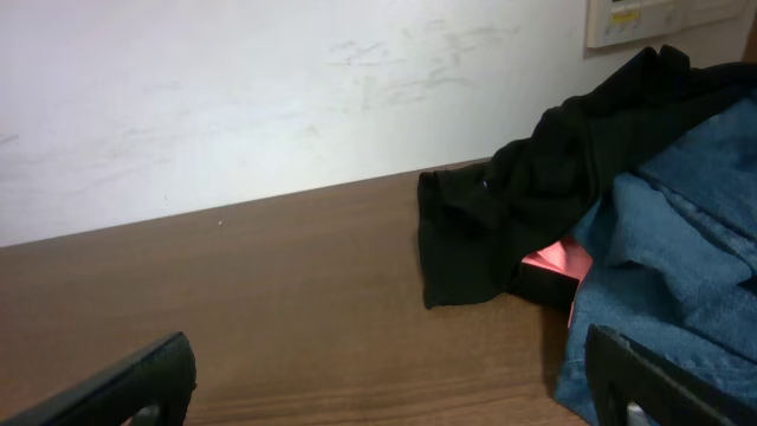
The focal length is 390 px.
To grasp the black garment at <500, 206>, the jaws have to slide right.
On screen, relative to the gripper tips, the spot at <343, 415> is lower.
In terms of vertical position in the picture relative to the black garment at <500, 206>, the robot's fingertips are further down.
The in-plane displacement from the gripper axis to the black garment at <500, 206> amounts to 4.4 inches to the right and 2.7 inches down.
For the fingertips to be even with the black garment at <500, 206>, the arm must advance 9.8 inches.
